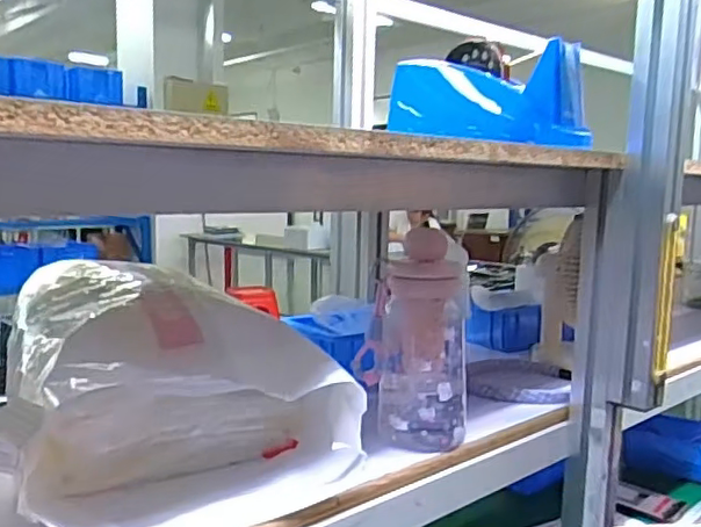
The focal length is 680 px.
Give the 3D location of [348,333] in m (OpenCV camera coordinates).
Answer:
(-0.002, 0.083, 0.809)

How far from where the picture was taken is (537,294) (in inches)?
35.71

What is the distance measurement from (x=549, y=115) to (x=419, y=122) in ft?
0.57

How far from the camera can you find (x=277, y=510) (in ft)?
1.57

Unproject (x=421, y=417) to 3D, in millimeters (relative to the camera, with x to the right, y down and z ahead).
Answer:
(61, 131, 584)

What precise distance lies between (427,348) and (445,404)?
5.0 centimetres

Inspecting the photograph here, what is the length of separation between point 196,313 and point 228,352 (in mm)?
45

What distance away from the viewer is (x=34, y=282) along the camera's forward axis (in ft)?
2.13

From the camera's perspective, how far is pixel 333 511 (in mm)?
503

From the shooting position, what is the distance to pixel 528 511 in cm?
98.0

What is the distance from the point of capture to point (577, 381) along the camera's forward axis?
702 millimetres

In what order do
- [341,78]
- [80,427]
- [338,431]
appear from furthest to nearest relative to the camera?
[341,78]
[338,431]
[80,427]

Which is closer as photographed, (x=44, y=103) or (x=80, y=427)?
(x=44, y=103)

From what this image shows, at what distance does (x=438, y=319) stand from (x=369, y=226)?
1.098 feet

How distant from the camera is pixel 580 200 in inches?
26.95

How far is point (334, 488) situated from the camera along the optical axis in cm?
51.1

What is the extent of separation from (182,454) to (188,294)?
0.416 feet

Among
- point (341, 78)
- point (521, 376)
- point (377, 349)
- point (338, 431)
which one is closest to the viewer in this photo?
point (338, 431)

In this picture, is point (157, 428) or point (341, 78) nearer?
point (157, 428)

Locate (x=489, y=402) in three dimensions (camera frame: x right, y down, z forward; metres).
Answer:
(0.148, 0.148, 0.733)

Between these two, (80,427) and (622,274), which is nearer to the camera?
(80,427)

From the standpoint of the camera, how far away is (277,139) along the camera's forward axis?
0.39 metres

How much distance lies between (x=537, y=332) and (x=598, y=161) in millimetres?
349
